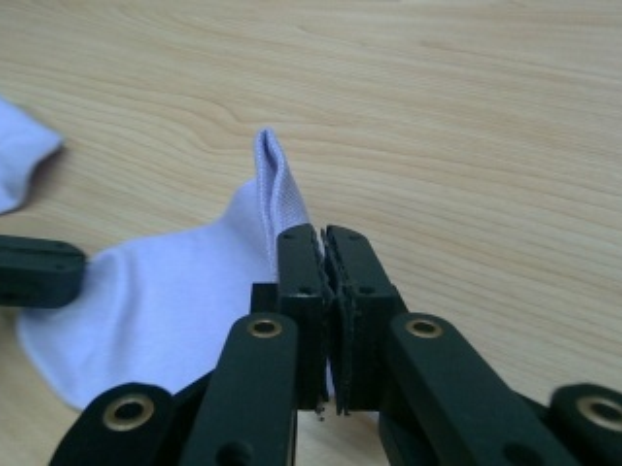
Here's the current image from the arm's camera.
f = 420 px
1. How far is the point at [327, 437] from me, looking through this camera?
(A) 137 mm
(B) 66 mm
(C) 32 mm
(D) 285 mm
A
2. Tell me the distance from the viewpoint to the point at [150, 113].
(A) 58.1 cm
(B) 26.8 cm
B
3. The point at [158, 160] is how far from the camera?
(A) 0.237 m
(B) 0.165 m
A
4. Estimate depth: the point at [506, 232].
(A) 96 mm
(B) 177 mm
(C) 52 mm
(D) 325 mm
B
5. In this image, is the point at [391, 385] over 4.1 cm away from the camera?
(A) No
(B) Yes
B
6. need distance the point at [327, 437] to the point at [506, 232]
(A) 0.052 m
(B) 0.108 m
B
